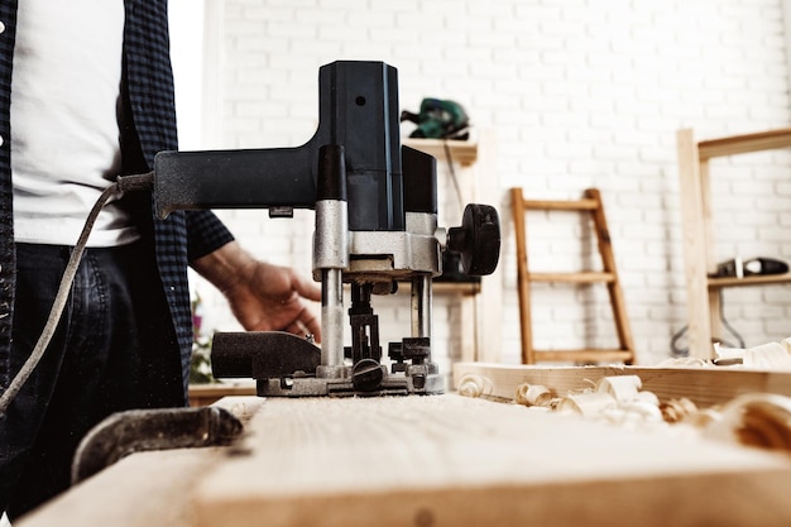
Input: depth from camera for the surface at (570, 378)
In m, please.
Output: Looks like 2.255 m.
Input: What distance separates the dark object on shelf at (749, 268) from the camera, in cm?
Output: Its depth is about 437.6 cm.
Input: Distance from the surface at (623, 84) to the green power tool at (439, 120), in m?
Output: I get 1.037 m.
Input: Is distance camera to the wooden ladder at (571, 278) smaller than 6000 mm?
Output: Yes.
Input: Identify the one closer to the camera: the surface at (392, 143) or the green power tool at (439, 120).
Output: Going with the surface at (392, 143).
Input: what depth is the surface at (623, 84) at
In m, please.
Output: That's 4.846 m.
